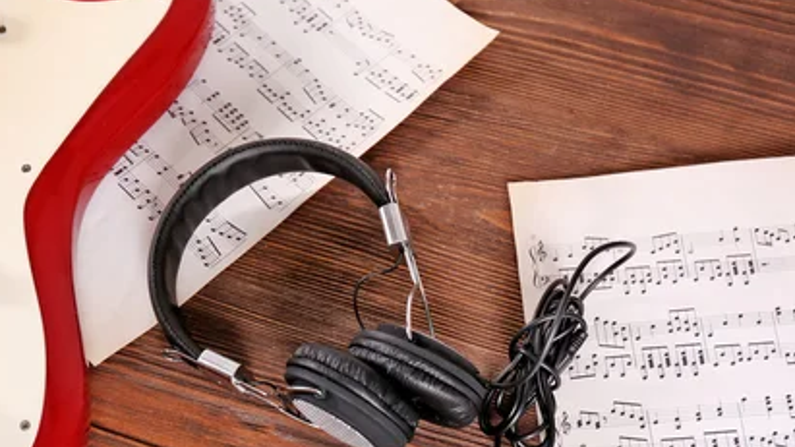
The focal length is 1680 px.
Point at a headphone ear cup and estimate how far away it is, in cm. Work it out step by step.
Position in the image: (424, 374)
Edge pixels: (362, 331), (480, 409)
Span in the image = √((480 − 362)² + (409 − 331)²) = 141 px
Actual span ≈ 6.9 cm
Distance from the camera = focal length × actual span / span in the image = 1680 × 6.9 / 141 = 82.2 cm
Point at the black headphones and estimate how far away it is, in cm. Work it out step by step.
Position in the image: (320, 372)
Edge pixels: (192, 178), (447, 426)
Span in the image = √((447 − 192)² + (426 − 178)²) = 356 px
Actual span ≈ 17.6 cm
Distance from the camera = focal length × actual span / span in the image = 1680 × 17.6 / 356 = 83.1 cm
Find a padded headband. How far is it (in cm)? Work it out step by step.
Position in the image: (217, 194)
Edge pixels: (149, 281), (323, 144)
Span in the image = √((323 − 149)² + (281 − 144)²) = 221 px
Actual span ≈ 11.9 cm
Distance from the camera = focal length × actual span / span in the image = 1680 × 11.9 / 221 = 90.5 cm
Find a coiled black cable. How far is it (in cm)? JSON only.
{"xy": [542, 368], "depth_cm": 85.3}
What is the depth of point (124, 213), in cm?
95.8
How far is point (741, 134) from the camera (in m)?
0.973
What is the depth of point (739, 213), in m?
0.945
